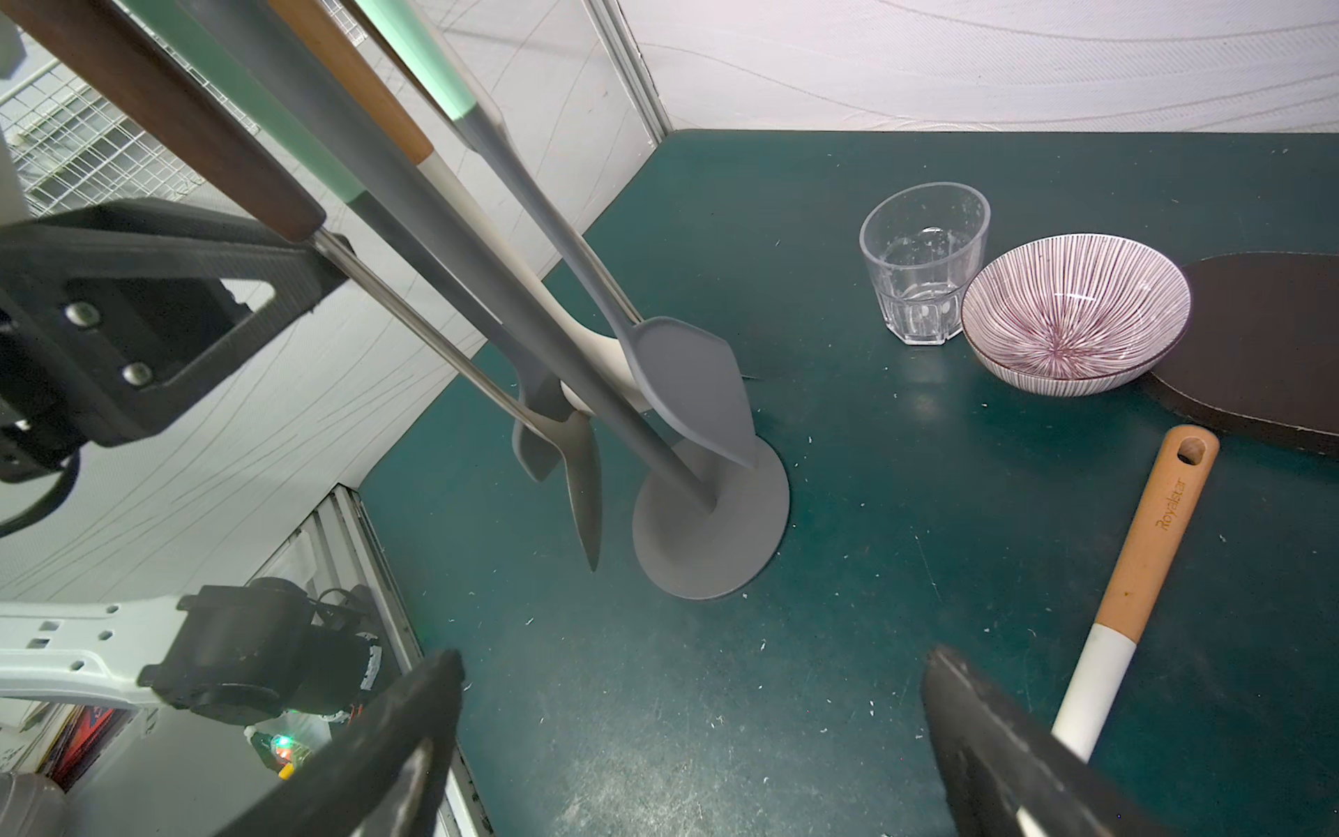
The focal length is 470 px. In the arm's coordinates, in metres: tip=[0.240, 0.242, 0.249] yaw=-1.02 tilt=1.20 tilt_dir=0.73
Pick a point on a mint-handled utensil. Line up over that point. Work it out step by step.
Mint-handled utensil: at (685, 367)
Going straight down, the gripper lands at: (862, 776)
Error right in the picture ≈ -0.047 m
Error up in the picture ≈ 0.189 m
Picture right, in the arm's axes = (cos(yaw), sin(yaw)) = (cos(-1.02), sin(-1.02)) = (0.523, -0.852)
Picture up, in the arm's axes = (-sin(yaw), cos(yaw)) = (0.852, 0.523)
Move = error right × picture right + error up × picture up = -0.047 × (0.523, -0.852) + 0.189 × (0.852, 0.523) = (0.136, 0.139) m
New position = tip + move = (0.240, 0.242) + (0.136, 0.139) = (0.376, 0.381) m
Distance to move = √(0.136² + 0.139²) = 0.194 m
Lined up before moving (within 0.02 m)? 0.194 ≥ 0.02, so no
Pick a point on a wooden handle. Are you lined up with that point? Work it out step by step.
Wooden handle: at (1188, 455)
Going straight down, the gripper lands at: (862, 776)
Error right in the picture ≈ 0.215 m
Error up in the picture ≈ 0.138 m
Picture right, in the arm's axes = (cos(yaw), sin(yaw)) = (cos(-1.02), sin(-1.02)) = (0.523, -0.852)
Picture up, in the arm's axes = (-sin(yaw), cos(yaw)) = (0.852, 0.523)
Move = error right × picture right + error up × picture up = 0.215 × (0.523, -0.852) + 0.138 × (0.852, 0.523) = (0.230, -0.111) m
New position = tip + move = (0.240, 0.242) + (0.230, -0.111) = (0.470, 0.131) m
Distance to move = √(0.230² + (-0.111)²) = 0.255 m
Lined up (within 0.02 m)? 0.255 ≥ 0.02, so no
